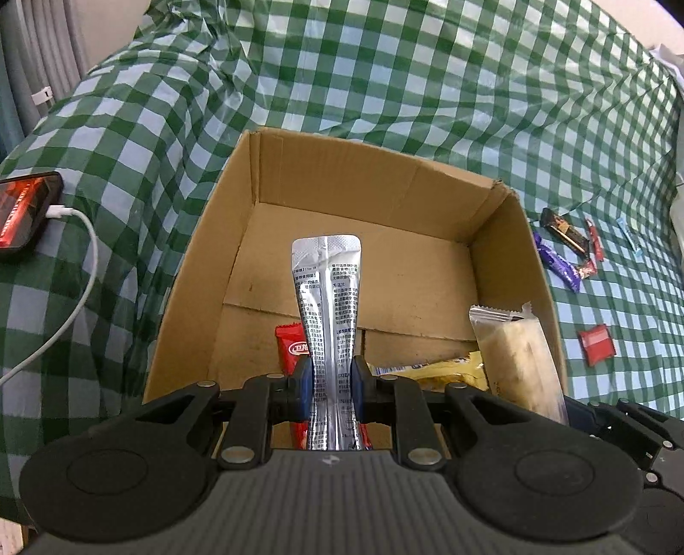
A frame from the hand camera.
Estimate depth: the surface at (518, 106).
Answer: 15.5 in
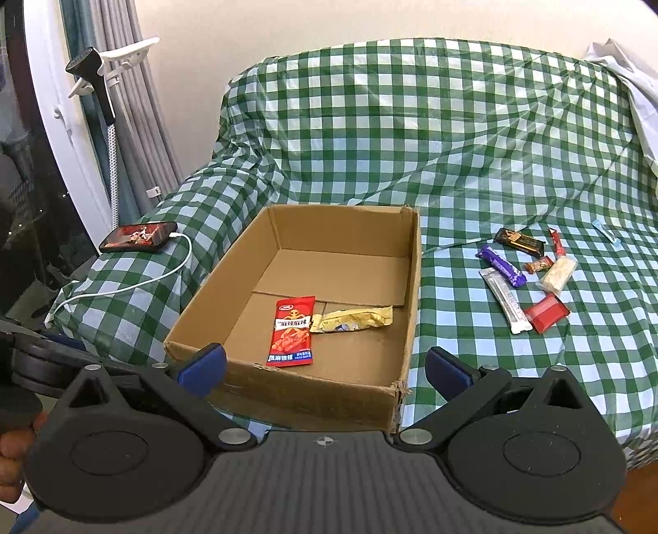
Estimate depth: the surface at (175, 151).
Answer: 41.3 in
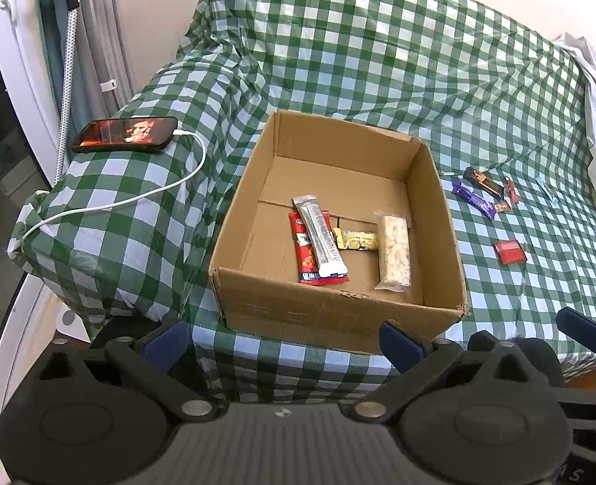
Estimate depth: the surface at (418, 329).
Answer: 11.9 in
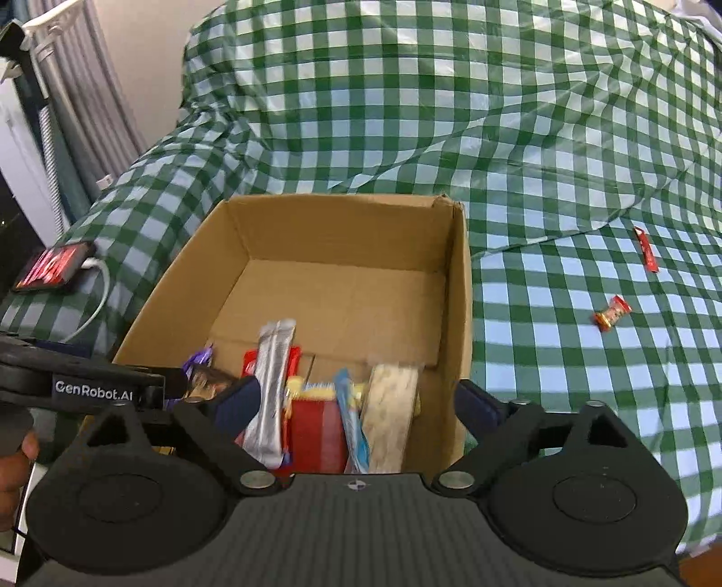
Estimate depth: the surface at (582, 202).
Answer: 17.5 in
